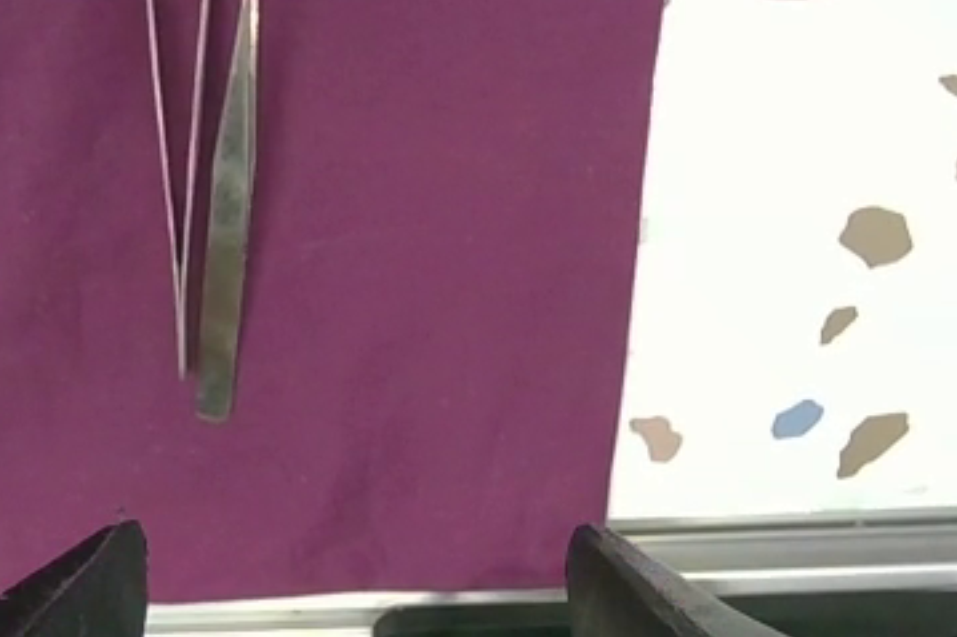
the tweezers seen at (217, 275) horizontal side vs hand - left
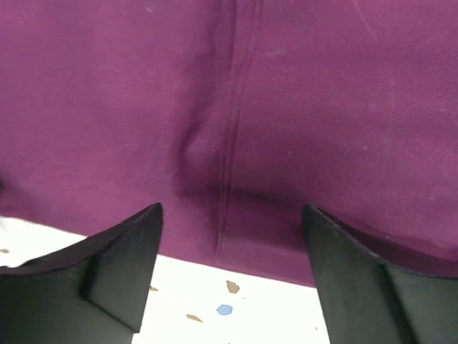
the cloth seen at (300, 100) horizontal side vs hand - right
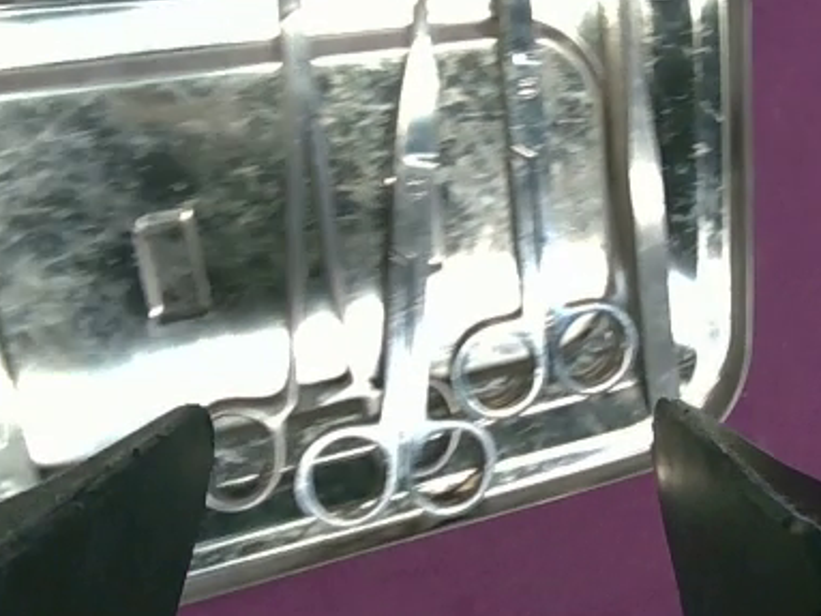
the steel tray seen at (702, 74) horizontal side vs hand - right
